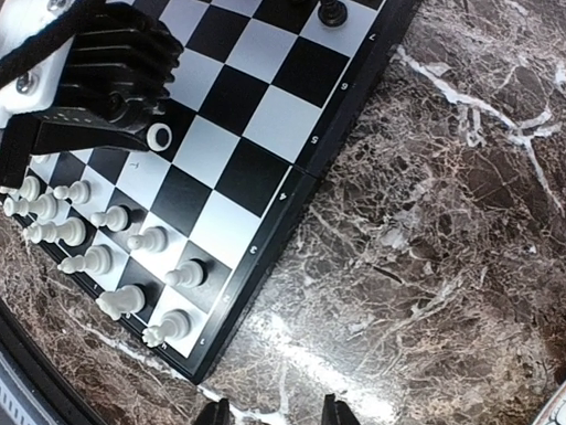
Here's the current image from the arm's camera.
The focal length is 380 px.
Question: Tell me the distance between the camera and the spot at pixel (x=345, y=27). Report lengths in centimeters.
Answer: 18.3

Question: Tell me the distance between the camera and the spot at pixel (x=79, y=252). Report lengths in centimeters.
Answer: 23.2

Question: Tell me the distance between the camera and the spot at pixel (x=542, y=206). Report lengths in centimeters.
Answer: 17.0

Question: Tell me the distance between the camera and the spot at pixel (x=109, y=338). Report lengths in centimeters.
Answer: 24.7

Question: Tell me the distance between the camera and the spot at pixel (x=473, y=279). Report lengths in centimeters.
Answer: 18.1

